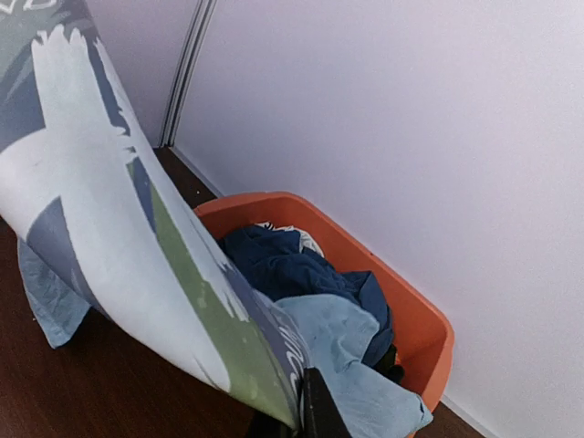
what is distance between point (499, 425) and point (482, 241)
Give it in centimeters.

35 cm

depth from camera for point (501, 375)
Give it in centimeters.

38 cm

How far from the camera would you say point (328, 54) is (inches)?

19 in

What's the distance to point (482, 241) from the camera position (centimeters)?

38 cm

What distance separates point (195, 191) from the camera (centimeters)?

63 cm

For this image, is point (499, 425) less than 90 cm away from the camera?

yes

